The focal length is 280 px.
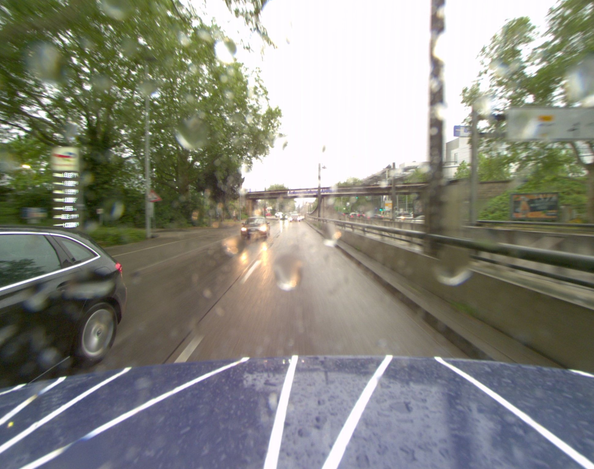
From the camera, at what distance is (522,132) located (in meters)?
15.1

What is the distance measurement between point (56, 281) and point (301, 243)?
1320 centimetres

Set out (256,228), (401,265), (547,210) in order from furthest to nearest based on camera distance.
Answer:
1. (547,210)
2. (256,228)
3. (401,265)

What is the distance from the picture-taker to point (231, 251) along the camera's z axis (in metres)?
12.9

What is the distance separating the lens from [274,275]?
7.69 meters

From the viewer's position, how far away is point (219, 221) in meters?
42.9

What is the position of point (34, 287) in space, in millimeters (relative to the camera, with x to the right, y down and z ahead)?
(-2317, 458, 2473)

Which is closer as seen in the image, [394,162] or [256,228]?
[256,228]

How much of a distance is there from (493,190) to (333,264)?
41.6 m

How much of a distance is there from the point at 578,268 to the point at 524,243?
245 centimetres

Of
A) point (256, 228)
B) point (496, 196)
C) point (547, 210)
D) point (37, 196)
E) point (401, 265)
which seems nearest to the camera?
point (401, 265)

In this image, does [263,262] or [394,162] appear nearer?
[263,262]

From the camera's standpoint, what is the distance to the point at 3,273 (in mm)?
2318

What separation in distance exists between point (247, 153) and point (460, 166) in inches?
2774

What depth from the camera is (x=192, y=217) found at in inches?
1188

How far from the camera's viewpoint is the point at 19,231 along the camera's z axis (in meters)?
8.57

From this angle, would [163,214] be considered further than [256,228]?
Yes

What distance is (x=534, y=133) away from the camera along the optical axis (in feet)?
49.6

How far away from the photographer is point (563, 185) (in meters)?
33.6

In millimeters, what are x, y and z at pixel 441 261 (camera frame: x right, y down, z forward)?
(2319, 423, 4546)

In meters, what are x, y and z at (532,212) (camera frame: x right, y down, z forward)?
(24.76, -2.37, 29.45)

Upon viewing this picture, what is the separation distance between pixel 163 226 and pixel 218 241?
1262 cm

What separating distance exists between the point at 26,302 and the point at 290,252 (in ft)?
32.5
